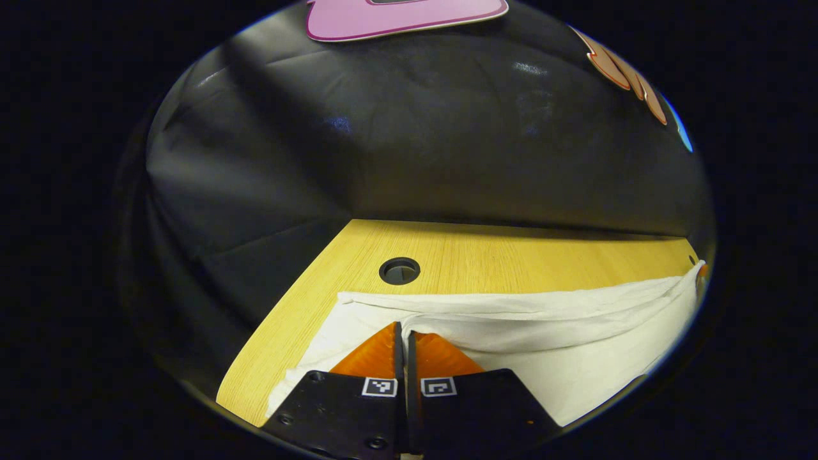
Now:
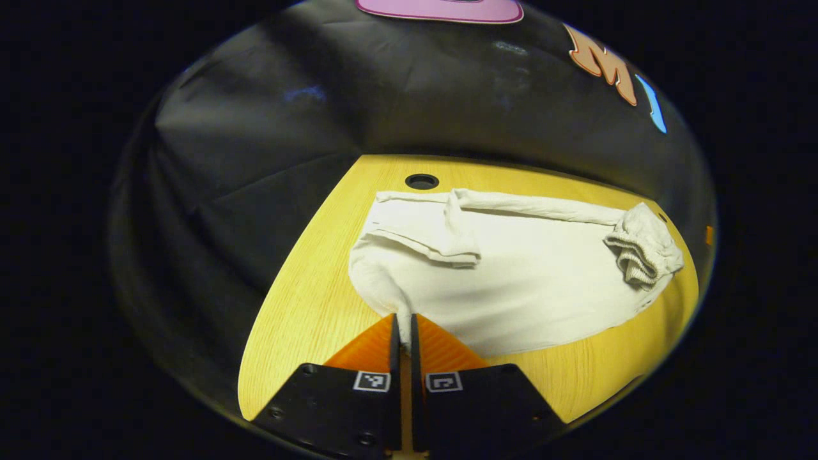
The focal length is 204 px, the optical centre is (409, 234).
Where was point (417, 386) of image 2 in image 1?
on the gripper
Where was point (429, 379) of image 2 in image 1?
on the gripper
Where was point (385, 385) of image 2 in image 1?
on the gripper
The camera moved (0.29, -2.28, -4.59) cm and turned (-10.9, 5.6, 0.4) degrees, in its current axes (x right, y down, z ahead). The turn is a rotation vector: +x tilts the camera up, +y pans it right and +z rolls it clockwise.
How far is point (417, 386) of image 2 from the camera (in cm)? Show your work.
Match in image 1: it moves with the camera, so can't triangulate
Depth by eye ≈ 6.2 cm
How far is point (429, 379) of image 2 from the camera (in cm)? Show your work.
Match in image 1: it moves with the camera, so can't triangulate
Depth by eye ≈ 5.9 cm
